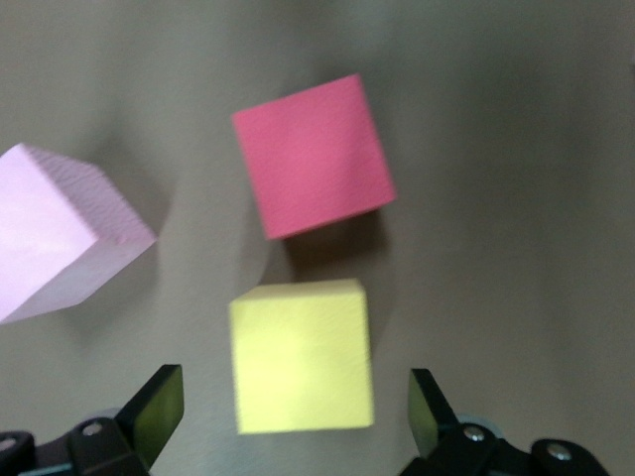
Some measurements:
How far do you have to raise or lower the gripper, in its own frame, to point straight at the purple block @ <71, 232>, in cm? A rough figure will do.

up: 7 cm

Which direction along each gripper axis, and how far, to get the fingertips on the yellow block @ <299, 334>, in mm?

right: 1 mm, up: 21 mm, forward: 7 mm

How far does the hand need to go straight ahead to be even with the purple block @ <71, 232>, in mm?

17 mm

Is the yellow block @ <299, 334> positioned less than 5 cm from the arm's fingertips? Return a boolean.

true

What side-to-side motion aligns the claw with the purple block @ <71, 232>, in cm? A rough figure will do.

left: 10 cm

